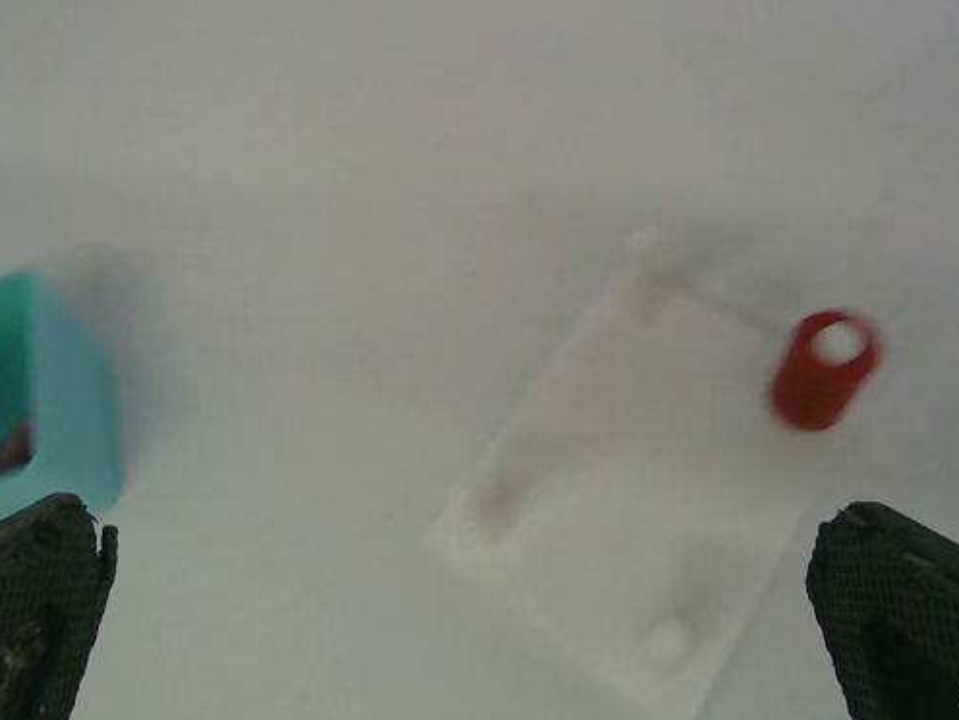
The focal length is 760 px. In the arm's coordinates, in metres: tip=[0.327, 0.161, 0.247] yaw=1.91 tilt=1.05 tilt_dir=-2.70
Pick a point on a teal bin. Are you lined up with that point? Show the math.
Teal bin: pixel (8, 335)
Where the gripper would land if lowered vertically: (555, 693)
Error right in the image ≈ -0.271 m
Error up in the image ≈ 0.168 m
Image right, in the arm's axes = (cos(yaw), sin(yaw)) = (cos(1.91), sin(1.91)) = (-0.333, 0.943)
Image up, in the arm's axes = (-sin(yaw), cos(yaw)) = (-0.943, -0.333)
Move = error right · image right + error up · image up = -0.271 · (-0.333, 0.943) + 0.168 · (-0.943, -0.333) = (-0.068, -0.311) m
Goal = tip + move = (0.327, 0.161) + (-0.068, -0.311) = (0.259, -0.150) m
Length of the move = √((-0.068)² + (-0.311)²) = 0.318 m
Lined up (within 0.02 m)? 0.318 ≥ 0.02, so no
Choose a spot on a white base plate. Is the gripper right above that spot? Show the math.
White base plate: pixel (635, 504)
Where the gripper would land if lowered vertically: (555, 693)
Error right in the image ≈ 0.038 m
Error up in the image ≈ 0.069 m
Image right, in the arm's axes = (cos(yaw), sin(yaw)) = (cos(1.91), sin(1.91)) = (-0.333, 0.943)
Image up, in the arm's axes = (-sin(yaw), cos(yaw)) = (-0.943, -0.333)
Move = error right · image right + error up · image up = 0.038 · (-0.333, 0.943) + 0.069 · (-0.943, -0.333) = (-0.078, 0.013) m
Goal = tip + move = (0.327, 0.161) + (-0.078, 0.013) = (0.249, 0.174) m
Length of the move = √((-0.078)² + 0.013²) = 0.079 m
Lined up (within 0.02 m)? 0.079 ≥ 0.02, so no
